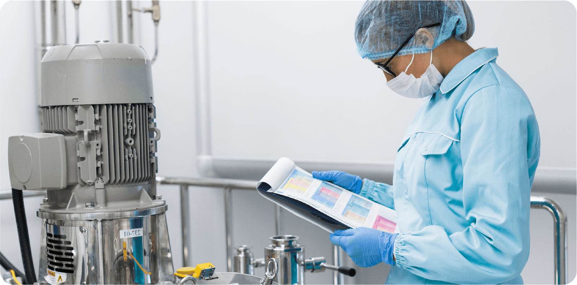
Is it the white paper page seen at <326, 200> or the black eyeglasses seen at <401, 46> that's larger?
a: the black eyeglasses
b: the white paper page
b

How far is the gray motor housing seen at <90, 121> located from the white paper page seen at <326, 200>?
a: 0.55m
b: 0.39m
a

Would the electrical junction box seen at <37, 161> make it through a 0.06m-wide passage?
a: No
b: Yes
a

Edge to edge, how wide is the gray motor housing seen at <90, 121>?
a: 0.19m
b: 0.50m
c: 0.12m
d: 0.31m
d

